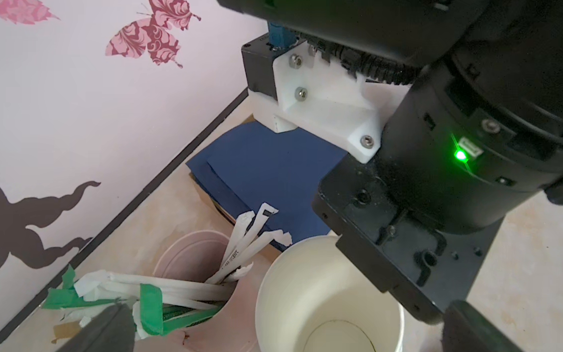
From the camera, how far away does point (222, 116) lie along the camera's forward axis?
716 mm

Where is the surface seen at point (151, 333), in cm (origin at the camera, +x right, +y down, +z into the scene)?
(-8.8, 9.8, 24.1)

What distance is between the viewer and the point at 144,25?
1.725ft

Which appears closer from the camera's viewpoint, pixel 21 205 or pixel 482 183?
pixel 482 183

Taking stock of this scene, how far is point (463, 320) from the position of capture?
9.1 centimetres

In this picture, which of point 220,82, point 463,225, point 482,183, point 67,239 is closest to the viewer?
point 482,183

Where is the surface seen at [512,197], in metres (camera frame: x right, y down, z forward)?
(0.077, 0.006, 0.113)

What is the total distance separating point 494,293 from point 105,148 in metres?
0.576

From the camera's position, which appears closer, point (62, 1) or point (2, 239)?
point (62, 1)

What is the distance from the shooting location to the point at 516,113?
3.63 inches

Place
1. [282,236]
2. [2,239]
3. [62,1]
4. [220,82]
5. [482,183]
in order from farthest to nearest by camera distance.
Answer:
[220,82] → [2,239] → [62,1] → [282,236] → [482,183]

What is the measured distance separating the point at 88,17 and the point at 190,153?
0.287 m

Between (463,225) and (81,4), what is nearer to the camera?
(463,225)

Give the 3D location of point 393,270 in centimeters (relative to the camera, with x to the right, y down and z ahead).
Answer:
(4.2, 3.2, 13.2)

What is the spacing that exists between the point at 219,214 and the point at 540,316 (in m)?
0.409

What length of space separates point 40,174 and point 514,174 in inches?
22.10

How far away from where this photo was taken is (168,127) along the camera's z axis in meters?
0.639

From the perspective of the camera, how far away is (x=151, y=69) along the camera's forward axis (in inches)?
22.20

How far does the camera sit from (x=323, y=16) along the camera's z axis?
0.262 feet

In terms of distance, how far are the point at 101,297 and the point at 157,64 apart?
0.411 metres

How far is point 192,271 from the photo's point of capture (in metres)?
0.419

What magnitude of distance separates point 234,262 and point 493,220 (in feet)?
0.796

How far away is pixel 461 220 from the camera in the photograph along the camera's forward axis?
13.0 cm
